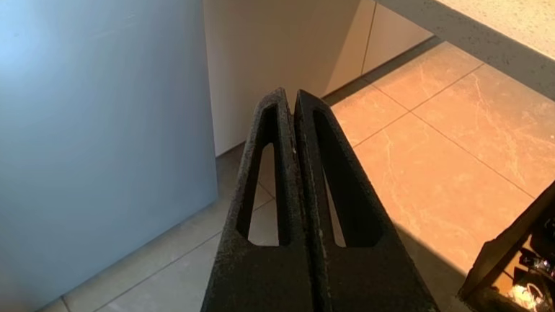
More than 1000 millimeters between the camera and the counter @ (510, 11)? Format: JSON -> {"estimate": false}
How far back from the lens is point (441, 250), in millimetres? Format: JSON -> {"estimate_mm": 1264}
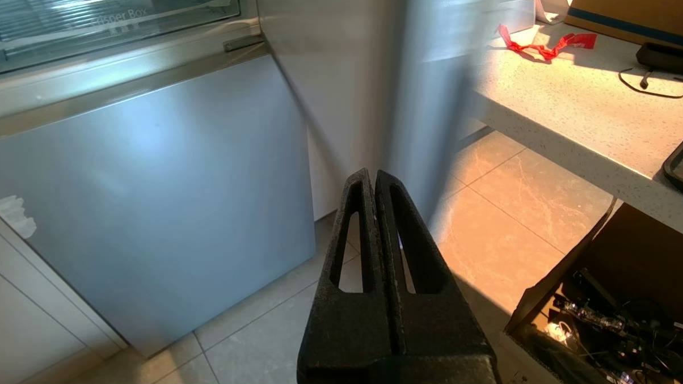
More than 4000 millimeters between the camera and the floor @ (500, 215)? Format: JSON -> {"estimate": false}
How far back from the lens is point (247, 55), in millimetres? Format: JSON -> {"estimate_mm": 742}
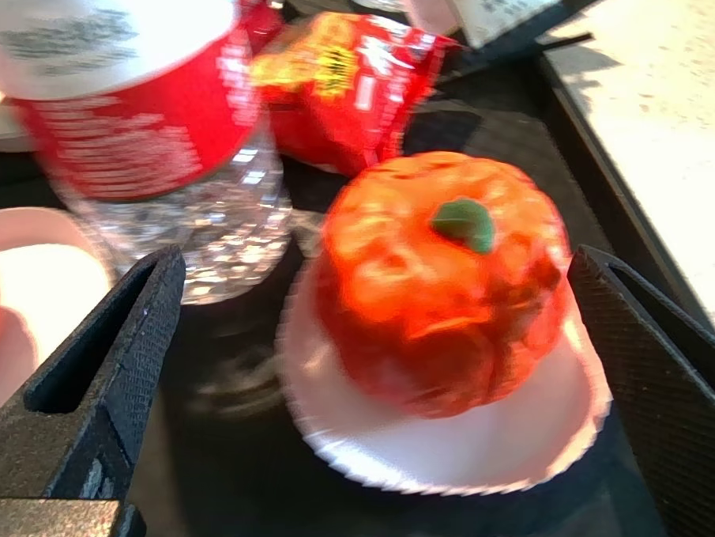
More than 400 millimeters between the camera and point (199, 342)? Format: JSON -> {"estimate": false}
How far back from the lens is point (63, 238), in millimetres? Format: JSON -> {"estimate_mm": 221}
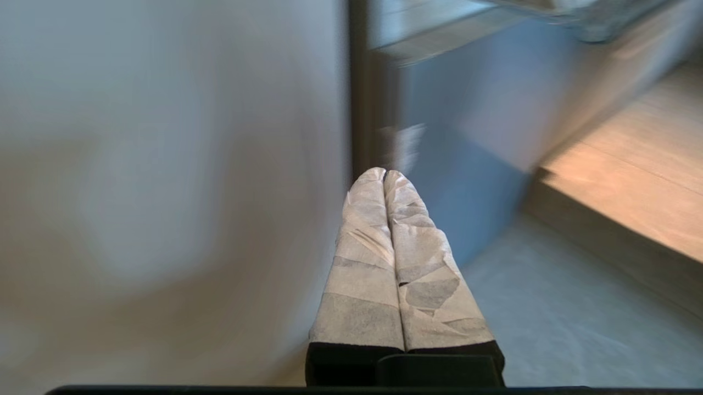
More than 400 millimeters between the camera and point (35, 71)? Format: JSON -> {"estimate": false}
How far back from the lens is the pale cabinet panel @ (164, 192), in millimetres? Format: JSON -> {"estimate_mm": 388}
